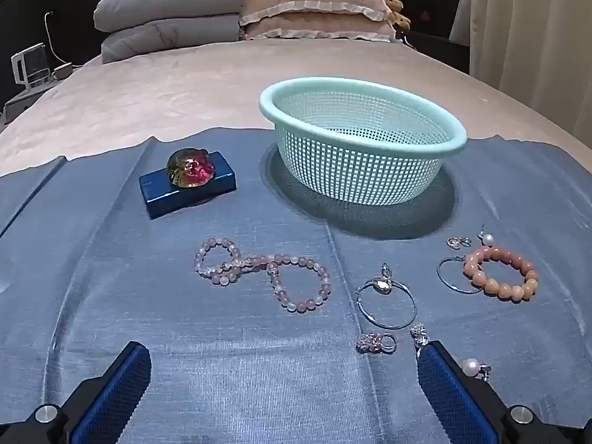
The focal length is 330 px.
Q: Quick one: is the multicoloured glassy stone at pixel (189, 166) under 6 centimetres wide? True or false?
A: True.
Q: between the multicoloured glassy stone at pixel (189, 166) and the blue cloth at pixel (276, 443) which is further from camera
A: Seen from the camera, of the multicoloured glassy stone at pixel (189, 166) and the blue cloth at pixel (276, 443) the further one is the multicoloured glassy stone.
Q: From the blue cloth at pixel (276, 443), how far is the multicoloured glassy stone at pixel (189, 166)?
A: The blue cloth at pixel (276, 443) and the multicoloured glassy stone at pixel (189, 166) are 9.4 inches apart.
